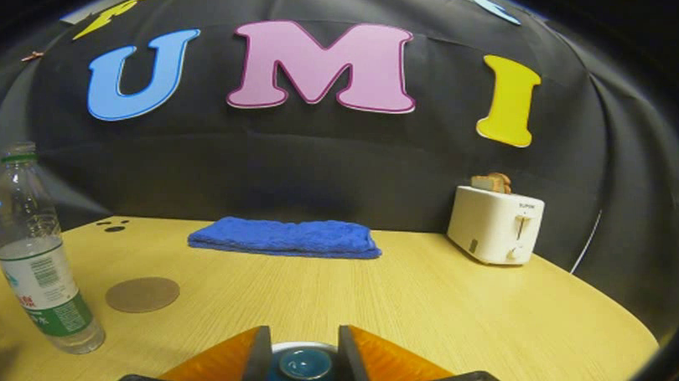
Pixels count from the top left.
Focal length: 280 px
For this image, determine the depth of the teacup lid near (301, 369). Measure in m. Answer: 0.104 m
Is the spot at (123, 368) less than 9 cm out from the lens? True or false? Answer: false
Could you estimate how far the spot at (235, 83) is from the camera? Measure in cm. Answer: 54.0 cm
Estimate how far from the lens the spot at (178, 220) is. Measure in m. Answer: 0.624 m
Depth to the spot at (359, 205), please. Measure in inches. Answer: 25.1 in
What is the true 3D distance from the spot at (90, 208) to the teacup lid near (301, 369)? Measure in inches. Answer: 36.9 in
